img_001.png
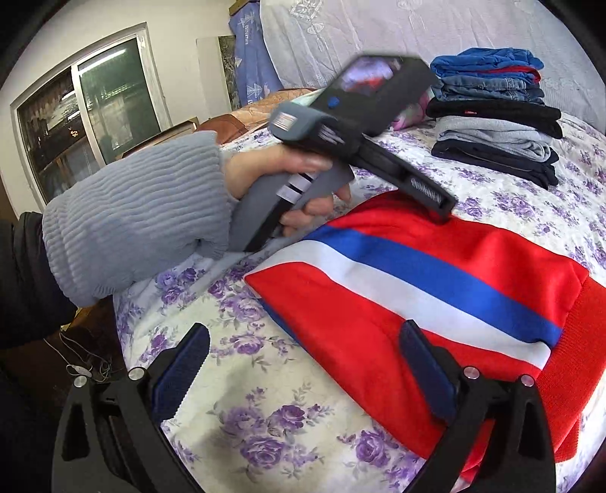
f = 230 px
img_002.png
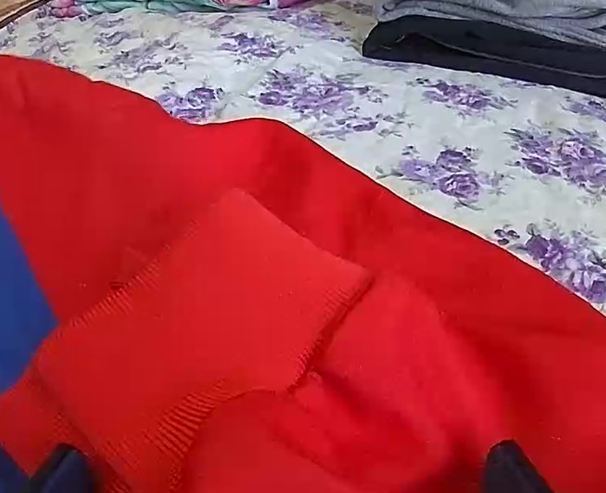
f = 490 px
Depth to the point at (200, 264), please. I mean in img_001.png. ~20.4 cm
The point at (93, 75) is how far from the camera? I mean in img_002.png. ~33.0 cm
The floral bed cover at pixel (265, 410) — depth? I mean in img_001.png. ~10.6 cm
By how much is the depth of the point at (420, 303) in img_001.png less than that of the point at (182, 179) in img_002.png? 6.6 cm
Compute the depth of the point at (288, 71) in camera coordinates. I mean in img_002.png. ~33.0 cm
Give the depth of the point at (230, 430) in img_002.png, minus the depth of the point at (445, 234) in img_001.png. -4.7 cm
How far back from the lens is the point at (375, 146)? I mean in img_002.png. ~25.1 cm
